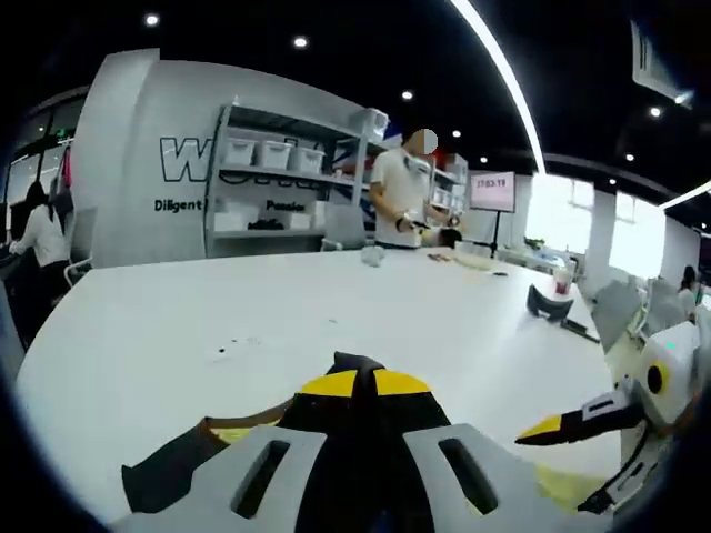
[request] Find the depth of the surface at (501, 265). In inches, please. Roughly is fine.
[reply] 56
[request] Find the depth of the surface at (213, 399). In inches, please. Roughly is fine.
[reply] 8
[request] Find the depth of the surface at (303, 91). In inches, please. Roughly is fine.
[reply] 93
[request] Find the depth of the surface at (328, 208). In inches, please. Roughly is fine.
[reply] 88
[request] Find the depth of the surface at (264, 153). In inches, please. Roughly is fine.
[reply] 70
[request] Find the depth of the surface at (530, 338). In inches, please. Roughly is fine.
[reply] 17
